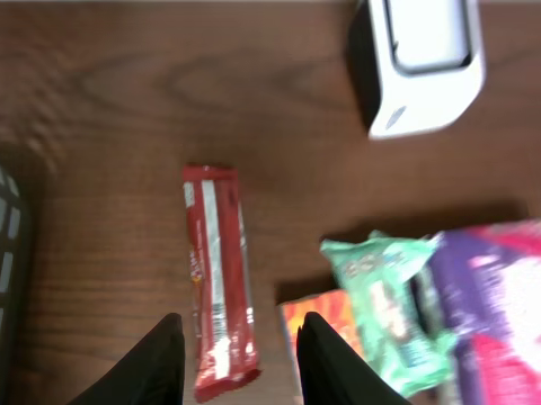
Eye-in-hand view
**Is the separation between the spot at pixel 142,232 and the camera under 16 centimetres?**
No

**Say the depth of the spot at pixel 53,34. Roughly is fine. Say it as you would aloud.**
Thirty-four centimetres

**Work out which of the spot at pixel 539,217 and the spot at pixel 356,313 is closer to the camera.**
The spot at pixel 356,313

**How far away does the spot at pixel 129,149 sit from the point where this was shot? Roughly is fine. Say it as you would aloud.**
Thirty-one centimetres

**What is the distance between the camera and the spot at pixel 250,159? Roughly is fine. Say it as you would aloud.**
Thirty-three centimetres

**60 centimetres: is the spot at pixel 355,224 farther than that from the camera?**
No

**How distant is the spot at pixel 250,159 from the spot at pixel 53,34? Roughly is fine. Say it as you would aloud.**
Twenty-three centimetres

